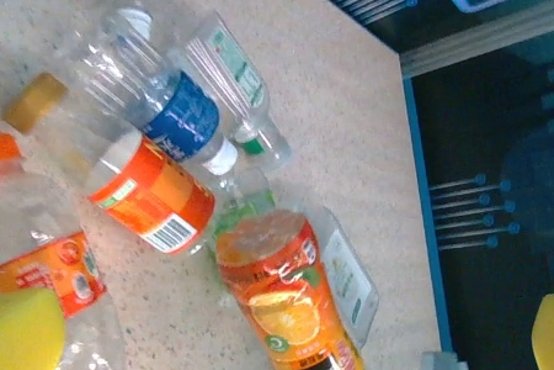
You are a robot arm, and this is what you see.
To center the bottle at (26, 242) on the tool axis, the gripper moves 0.147 meters left and 0.094 meters down.
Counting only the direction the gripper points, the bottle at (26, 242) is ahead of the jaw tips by 0.135 meters.
